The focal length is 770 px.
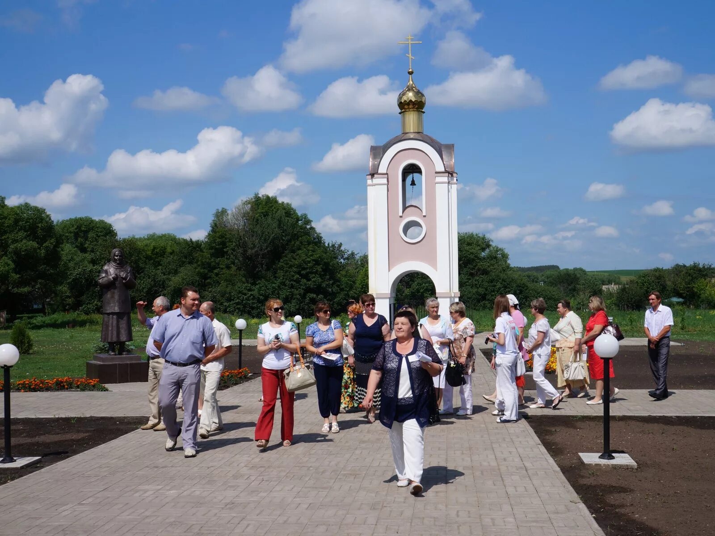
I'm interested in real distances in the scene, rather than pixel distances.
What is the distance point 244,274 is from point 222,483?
61.4 meters

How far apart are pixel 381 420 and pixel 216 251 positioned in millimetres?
65080

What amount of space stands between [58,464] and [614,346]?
243 inches

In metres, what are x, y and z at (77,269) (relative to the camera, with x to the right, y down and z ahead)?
(-25.66, 0.10, 70.75)

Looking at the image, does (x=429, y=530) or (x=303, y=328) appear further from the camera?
(x=303, y=328)

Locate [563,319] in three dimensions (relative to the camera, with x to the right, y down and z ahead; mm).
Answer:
(3350, 840, 12547)

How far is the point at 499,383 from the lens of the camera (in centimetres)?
1078

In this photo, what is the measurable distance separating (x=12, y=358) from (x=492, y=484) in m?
5.49

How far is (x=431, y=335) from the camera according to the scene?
10.9m

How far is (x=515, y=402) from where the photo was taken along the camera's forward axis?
10734mm

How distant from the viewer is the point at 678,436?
962 cm

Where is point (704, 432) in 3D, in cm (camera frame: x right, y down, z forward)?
(445, 211, 988)

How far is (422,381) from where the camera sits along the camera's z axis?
6.93m

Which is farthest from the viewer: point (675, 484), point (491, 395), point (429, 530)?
point (491, 395)

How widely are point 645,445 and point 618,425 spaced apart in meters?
1.44

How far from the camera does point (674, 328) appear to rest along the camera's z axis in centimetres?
3559

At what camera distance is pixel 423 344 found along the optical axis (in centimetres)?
699

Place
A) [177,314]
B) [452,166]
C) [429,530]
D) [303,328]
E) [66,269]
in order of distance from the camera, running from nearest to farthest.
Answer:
[429,530] < [177,314] < [452,166] < [303,328] < [66,269]

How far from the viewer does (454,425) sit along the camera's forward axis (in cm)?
1065

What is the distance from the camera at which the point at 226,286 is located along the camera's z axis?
6650 cm

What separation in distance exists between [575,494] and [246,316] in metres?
56.4

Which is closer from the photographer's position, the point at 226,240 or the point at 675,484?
the point at 675,484

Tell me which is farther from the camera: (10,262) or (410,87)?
(10,262)
